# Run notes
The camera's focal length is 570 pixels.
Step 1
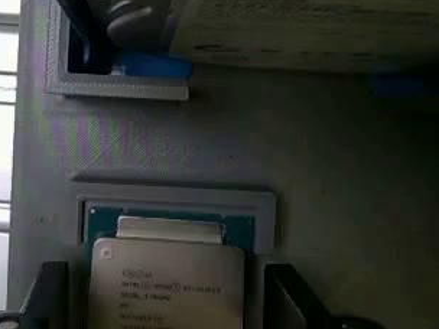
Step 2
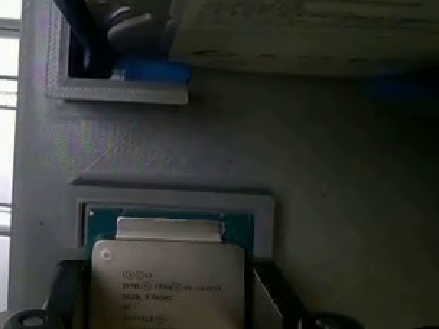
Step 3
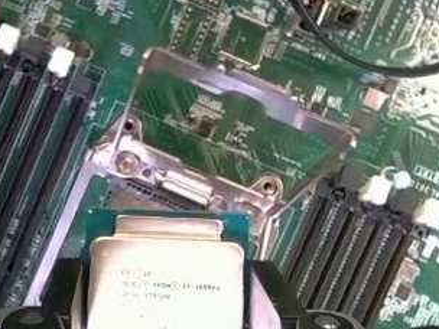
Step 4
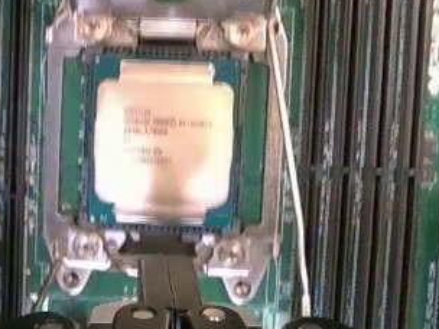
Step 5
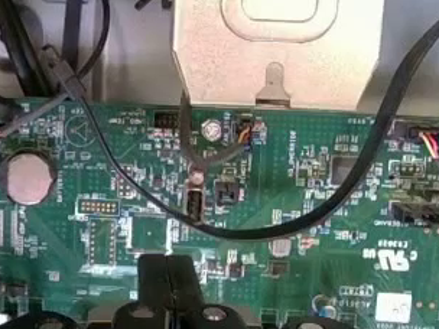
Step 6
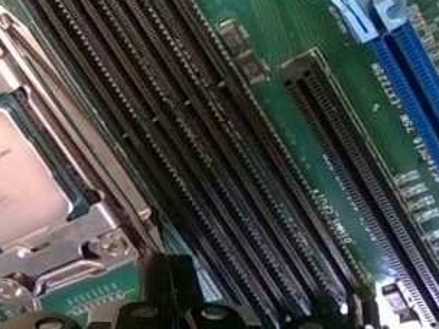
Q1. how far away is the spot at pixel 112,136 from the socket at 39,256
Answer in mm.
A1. 50

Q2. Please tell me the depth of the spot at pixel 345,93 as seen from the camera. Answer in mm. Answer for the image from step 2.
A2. 172

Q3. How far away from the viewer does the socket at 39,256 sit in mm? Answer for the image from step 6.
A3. 177

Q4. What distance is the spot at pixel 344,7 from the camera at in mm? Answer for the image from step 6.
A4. 120

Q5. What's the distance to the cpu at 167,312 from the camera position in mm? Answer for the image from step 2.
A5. 145

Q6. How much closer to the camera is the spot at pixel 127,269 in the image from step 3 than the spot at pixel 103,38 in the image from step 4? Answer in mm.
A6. 28

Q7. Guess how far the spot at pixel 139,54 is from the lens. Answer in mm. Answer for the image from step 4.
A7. 175

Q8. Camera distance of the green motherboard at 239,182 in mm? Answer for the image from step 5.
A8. 227

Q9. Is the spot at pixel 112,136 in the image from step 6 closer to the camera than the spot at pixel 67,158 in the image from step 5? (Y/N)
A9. Y.

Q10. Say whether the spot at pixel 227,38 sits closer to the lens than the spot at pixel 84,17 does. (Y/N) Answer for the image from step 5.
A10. Y.

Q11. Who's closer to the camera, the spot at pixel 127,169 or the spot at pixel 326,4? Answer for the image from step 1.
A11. spot at pixel 326,4

